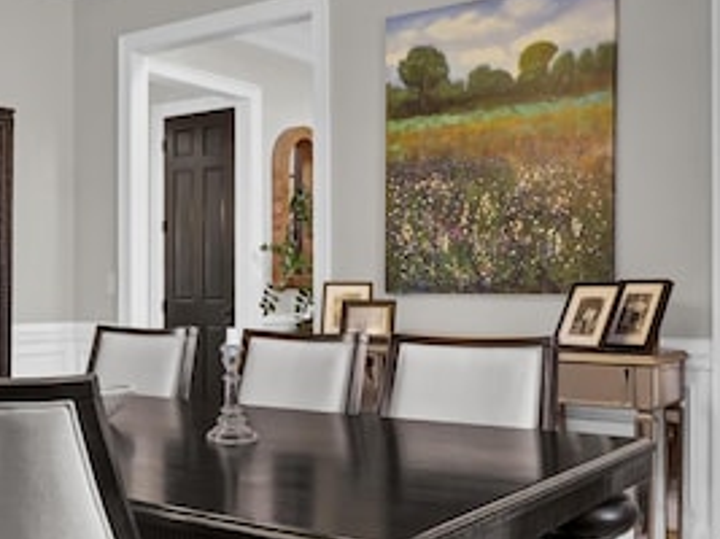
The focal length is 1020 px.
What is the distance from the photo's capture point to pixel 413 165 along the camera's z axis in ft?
14.2

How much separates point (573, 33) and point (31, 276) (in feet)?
9.64

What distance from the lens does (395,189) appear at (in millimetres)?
4370

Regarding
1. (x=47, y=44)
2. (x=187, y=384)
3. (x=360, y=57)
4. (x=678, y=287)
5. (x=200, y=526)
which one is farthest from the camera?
(x=47, y=44)

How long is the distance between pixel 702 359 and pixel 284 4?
2387mm

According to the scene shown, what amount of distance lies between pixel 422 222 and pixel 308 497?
2.79 m

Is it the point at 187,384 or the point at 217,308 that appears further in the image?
the point at 217,308

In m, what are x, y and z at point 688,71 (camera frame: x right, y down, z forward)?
(1.13, -0.69, 3.81)

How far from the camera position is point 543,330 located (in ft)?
13.3

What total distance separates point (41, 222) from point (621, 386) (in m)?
3.17

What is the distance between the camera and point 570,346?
3732 mm

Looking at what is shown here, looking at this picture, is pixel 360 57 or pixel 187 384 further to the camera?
pixel 360 57

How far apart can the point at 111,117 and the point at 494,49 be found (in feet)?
7.12

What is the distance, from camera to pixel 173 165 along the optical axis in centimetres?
731

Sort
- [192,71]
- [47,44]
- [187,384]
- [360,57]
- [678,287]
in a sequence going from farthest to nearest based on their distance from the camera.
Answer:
[192,71] > [47,44] > [360,57] > [678,287] > [187,384]

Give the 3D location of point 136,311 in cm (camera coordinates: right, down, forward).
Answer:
(-119, 22, 528)

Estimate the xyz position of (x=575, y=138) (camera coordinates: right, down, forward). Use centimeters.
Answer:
(79, -49, 399)

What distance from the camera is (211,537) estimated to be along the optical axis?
141 centimetres

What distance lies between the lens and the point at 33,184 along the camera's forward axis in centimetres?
527

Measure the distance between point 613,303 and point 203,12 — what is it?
2.49 m

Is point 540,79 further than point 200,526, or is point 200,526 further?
point 540,79

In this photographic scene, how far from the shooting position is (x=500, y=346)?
2722 mm

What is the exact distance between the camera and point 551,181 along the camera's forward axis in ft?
13.2
